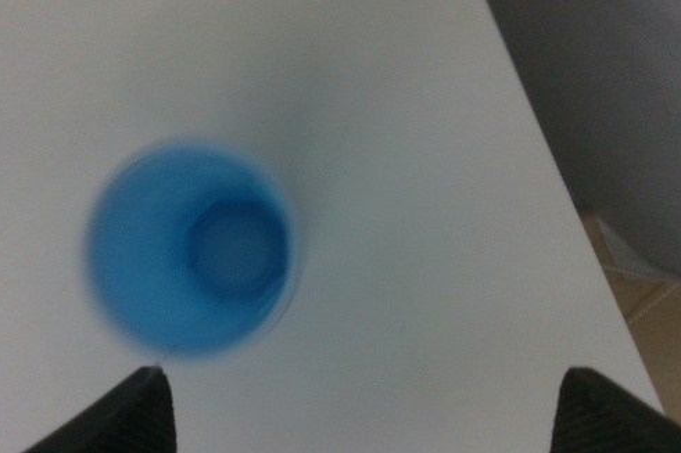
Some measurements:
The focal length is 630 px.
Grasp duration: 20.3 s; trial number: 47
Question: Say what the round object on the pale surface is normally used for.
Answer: It is normally used for holding a drink.

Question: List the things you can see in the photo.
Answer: A blue cup on a pale surface, two dark gripper fingertips, a grey object and a brown stitched surface are in view.

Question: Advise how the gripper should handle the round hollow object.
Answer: Grip it gently by its sides and keep it level in case there is anything inside.

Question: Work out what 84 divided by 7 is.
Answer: 12

Question: Looking at the image, how far left or right of the fingertips is the cup at column 193, row 250 (inches)?
Answer: 2.5 inches to the left

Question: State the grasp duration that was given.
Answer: 20.3 s

